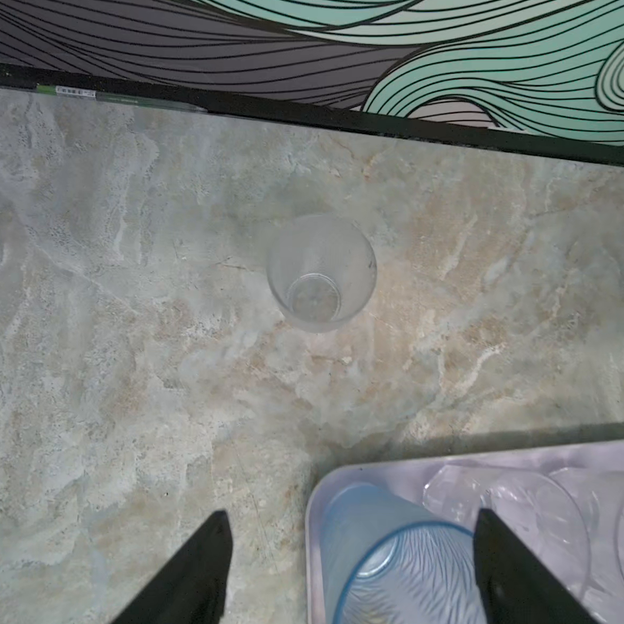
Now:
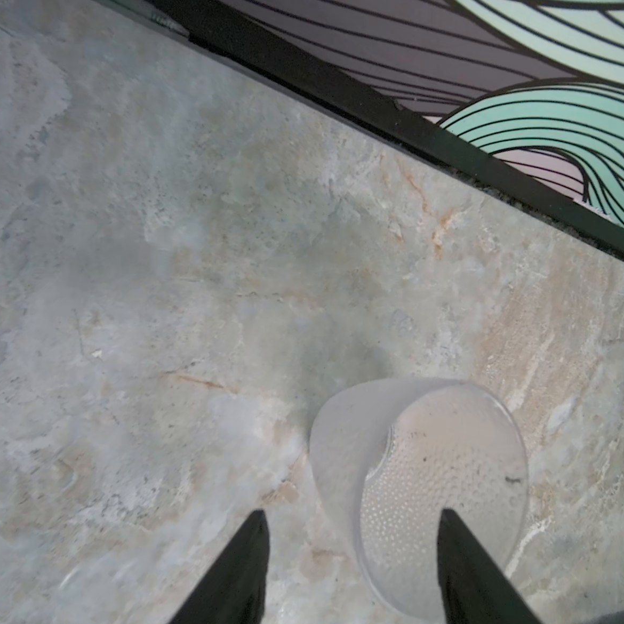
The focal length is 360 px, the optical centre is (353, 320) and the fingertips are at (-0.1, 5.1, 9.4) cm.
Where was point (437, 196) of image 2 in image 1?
[360, 147]
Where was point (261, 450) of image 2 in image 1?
[271, 300]
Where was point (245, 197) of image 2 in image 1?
[243, 174]
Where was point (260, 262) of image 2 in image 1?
[256, 204]
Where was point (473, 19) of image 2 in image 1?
[343, 43]
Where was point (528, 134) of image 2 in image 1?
[420, 94]
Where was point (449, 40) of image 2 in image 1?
[338, 59]
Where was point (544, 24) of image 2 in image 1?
[381, 29]
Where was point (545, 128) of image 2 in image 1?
[428, 85]
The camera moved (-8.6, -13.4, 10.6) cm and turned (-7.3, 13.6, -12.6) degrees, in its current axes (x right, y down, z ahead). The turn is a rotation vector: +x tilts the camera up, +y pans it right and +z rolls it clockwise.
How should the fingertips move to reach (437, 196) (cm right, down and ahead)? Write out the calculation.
In image 1: (360, 147)
Lens distortion: small
Without the rotation = (360, 147) rotated by (7.3, -13.6, 12.6) degrees = (318, 81)
Parallax in x = 318 - 437 = -119 px
Pixels from centre = 318 - 353 = -35 px
Depth = (focal length * move right - pixels from centre * move ahead) / parallax = (360 * (-8.6) - (-35) * 10.6) / (-119) = (-3096 - (-371)) / (-119) = -2725 / (-119) = 22.9 cm
Right of the camera ≈ 5.4 cm
Down from the camera ≈ -7.4 cm
From the fingertips = (right, down, depth) - fingertips = (5.4, -7.4, 22.9) - (-0.1, 5.1, 9.4) = (5.5, -12.5, 13.5) cm
Would the fingertips close on that exact spot? no
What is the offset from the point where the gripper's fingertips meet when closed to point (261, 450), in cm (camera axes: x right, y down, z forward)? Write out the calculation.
In image 1: (271, 300)
Lens distortion: small
Without the rotation = (271, 300) rotated by (7.3, -13.6, 12.6) degrees = (185, 220)
Parallax in y = 220 - 450 = -230 px
Pixels from centre = 220 - 320 = -100 px
Depth = (focal length * move down - pixels from centre * move ahead) / parallax = (360 * (-13.4) - (-100) * 10.6) / (-230) = (-4824 - (-1060)) / (-230) = -3764 / (-230) = 16.4 cm
Right of the camera ≈ -4.2 cm
Down from the camera ≈ 5.5 cm
From the fingertips = (right, down, depth) - fingertips = (-4.2, 5.5, 16.4) - (-0.1, 5.1, 9.4) = (-4.1, 0.4, 7.0) cm
Would the fingertips close on that exact spot? no
